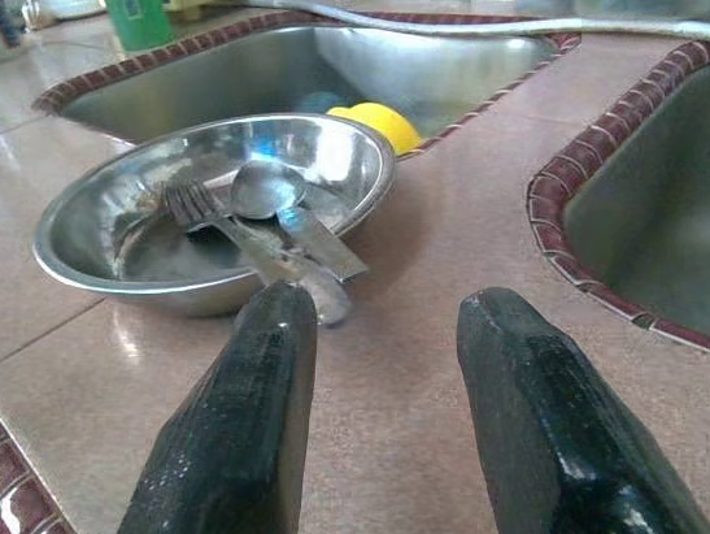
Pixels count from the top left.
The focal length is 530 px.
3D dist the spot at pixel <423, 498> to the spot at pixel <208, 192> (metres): 0.176
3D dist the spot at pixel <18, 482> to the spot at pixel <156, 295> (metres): 0.061
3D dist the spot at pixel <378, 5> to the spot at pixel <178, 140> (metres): 0.432
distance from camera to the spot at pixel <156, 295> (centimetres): 16.3
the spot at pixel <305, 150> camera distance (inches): 9.8
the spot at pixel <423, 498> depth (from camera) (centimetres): 11.8
